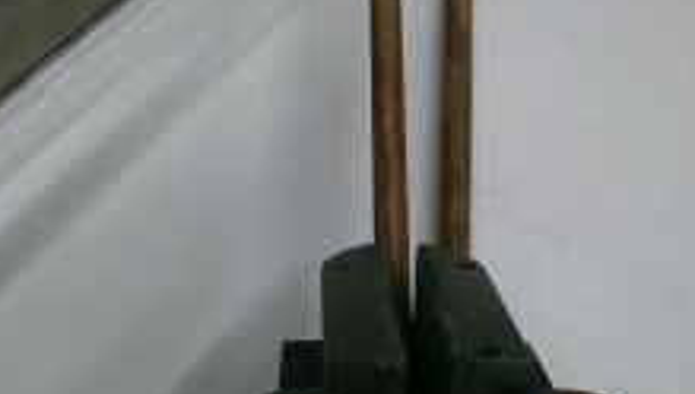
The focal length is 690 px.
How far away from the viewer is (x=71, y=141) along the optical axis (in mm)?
150

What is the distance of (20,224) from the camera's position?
0.139 metres

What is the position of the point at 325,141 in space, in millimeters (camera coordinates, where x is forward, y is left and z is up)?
(156, 5, 12)

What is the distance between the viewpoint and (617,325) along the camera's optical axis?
0.140m

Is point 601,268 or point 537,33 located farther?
point 537,33

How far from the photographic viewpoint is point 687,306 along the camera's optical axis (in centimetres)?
14.3

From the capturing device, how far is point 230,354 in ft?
0.424

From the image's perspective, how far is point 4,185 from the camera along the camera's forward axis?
0.143 m

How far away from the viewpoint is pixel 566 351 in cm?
13.6

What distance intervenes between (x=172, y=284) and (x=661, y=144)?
116mm

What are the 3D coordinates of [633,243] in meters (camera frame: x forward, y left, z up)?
(0.150, -0.062, -0.010)

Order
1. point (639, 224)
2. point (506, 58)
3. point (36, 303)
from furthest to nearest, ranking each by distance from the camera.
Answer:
point (506, 58)
point (639, 224)
point (36, 303)

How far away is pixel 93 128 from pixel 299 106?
4.6 centimetres

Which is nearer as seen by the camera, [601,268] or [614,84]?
[601,268]

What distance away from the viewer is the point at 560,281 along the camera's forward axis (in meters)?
0.143

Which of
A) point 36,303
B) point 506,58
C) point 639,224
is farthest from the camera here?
point 506,58

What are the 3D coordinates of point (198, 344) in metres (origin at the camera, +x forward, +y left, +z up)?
(0.130, 0.029, -0.028)

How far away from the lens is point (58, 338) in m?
0.128

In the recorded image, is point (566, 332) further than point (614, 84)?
No

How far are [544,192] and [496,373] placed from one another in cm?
8.6

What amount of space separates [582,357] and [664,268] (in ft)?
0.096

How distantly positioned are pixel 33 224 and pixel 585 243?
4.56 inches

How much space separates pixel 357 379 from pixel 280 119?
9.2 centimetres
